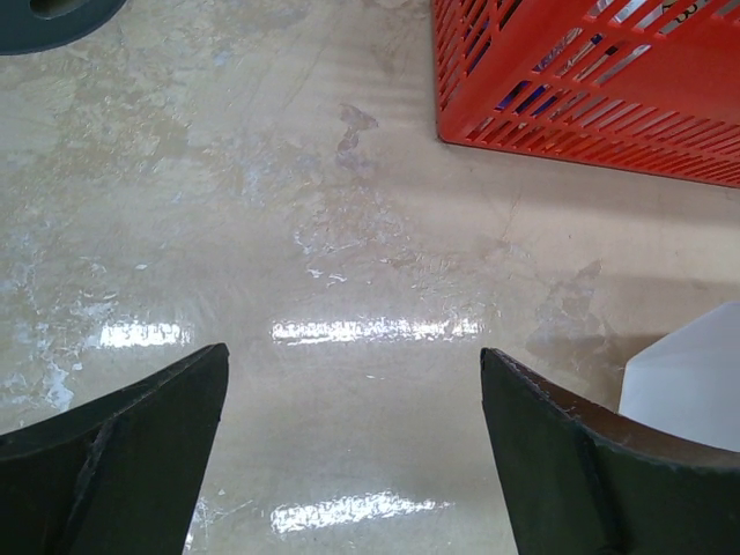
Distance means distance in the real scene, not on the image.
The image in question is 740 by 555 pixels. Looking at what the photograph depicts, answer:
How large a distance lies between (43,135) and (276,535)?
0.987ft

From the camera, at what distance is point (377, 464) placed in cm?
31.4

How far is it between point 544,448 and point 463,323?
0.265 meters

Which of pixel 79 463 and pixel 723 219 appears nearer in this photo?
pixel 79 463

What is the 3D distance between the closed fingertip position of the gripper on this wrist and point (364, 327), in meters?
0.183

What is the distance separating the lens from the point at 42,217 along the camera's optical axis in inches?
11.10

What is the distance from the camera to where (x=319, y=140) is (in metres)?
0.350

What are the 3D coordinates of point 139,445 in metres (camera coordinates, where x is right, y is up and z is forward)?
(-0.048, -0.033, 0.091)

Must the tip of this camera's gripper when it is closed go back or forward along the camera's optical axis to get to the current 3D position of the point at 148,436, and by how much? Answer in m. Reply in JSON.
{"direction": "back", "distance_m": 0.054}

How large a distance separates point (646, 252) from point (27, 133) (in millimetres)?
510

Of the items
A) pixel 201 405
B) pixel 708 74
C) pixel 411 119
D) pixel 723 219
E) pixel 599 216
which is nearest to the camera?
pixel 201 405

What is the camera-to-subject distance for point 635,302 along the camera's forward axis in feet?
1.353

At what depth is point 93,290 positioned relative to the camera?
0.283 metres

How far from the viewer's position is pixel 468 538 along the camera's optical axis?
1.059 ft

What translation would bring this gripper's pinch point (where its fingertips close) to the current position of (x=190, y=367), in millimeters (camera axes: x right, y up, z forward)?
(-41, 2, -30)

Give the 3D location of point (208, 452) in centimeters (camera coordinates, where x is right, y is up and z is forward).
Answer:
(-4.9, -5.0, 13.1)

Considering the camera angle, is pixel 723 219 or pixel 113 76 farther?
pixel 723 219

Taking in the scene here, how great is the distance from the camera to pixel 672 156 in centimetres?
39.1

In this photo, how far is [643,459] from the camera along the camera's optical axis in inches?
2.38

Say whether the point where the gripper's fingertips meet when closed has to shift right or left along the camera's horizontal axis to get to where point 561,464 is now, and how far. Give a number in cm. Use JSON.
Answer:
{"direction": "right", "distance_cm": 4.3}

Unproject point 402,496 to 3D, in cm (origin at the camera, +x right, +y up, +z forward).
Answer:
(1.8, -15.1, 31.5)

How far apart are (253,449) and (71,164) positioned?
0.728 feet

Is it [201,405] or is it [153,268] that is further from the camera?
[153,268]

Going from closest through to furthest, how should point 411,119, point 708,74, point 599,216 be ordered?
point 708,74 < point 411,119 < point 599,216

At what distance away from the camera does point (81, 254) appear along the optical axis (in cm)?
28.4

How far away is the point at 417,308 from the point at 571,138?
184mm

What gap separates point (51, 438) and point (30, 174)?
286 millimetres
